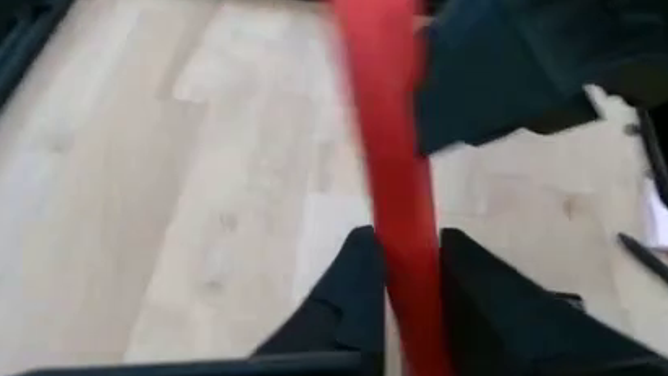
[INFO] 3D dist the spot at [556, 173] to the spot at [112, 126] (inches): 14.3
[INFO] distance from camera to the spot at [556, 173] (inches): 16.9
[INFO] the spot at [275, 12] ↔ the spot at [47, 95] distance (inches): 8.5
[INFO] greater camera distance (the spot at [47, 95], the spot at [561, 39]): spot at [47, 95]
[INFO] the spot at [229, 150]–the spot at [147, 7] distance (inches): 7.7
